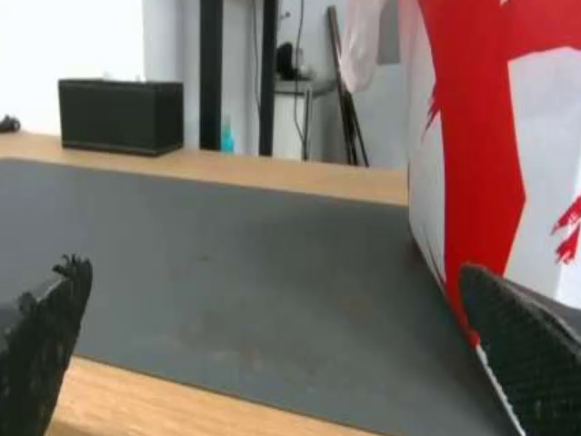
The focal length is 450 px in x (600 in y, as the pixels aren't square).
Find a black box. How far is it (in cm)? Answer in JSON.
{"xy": [108, 116], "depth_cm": 80.4}
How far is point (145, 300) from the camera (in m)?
0.334
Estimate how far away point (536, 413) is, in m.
0.097
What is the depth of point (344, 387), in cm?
25.8
